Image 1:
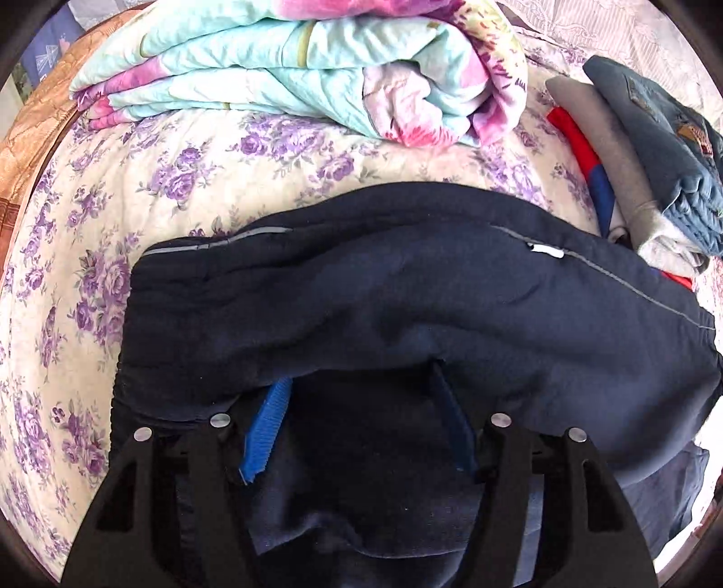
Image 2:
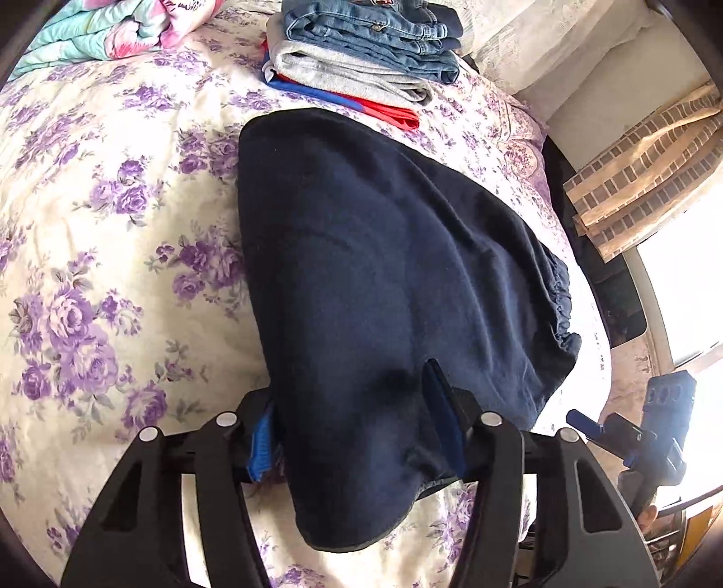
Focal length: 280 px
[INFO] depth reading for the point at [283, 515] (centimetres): 9.8
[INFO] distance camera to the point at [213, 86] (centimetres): 18.2
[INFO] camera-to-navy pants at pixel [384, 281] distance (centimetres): 12.9
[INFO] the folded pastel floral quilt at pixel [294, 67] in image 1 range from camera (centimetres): 12.6
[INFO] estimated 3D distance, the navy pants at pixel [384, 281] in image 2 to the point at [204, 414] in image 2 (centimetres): 10.3
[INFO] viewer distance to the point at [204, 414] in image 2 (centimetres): 10.1
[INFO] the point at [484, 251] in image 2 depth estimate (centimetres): 17.4
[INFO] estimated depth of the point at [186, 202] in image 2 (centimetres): 13.4
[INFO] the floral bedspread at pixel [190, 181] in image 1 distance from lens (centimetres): 13.5
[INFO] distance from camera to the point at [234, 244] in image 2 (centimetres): 14.2
